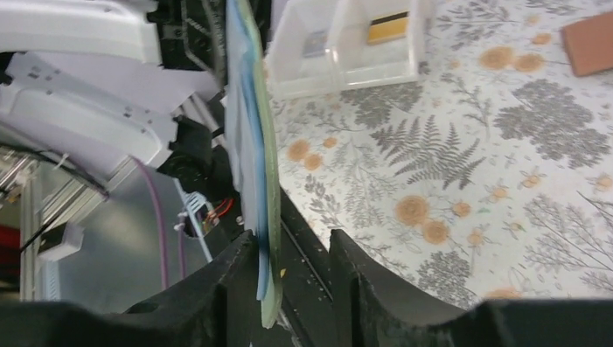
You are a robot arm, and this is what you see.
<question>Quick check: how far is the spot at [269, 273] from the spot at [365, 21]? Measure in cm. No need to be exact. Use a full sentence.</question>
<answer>The 3D distance between the spot at [269, 273] and the spot at [365, 21] comes to 58cm.</answer>
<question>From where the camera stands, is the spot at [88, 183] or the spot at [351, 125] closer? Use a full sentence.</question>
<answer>In the depth comparison of the spot at [88, 183] and the spot at [351, 125], the closer one is the spot at [351, 125].</answer>
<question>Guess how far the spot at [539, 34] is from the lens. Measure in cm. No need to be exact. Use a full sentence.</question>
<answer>The distance between the lens and the spot at [539, 34] is 50cm.</answer>
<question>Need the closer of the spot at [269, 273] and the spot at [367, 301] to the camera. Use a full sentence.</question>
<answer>Measured from the camera, the closer of the spot at [269, 273] and the spot at [367, 301] is the spot at [367, 301].</answer>
